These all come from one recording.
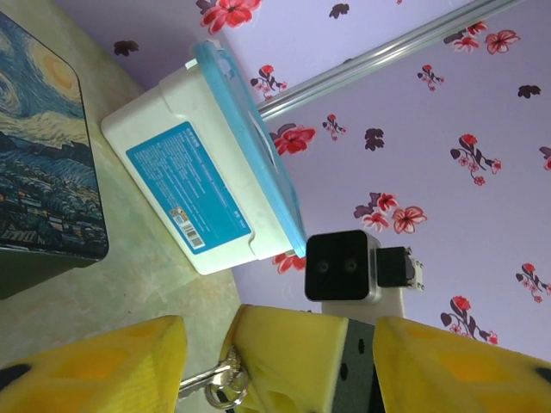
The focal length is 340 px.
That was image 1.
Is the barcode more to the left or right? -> left
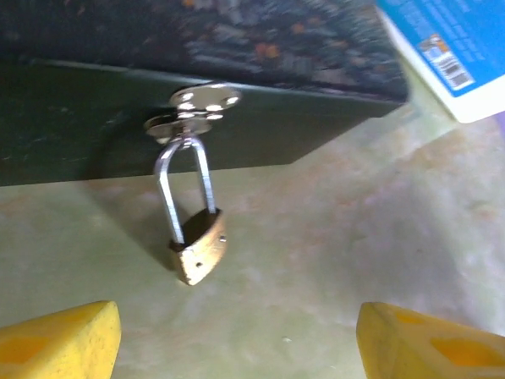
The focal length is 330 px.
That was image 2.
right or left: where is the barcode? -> right
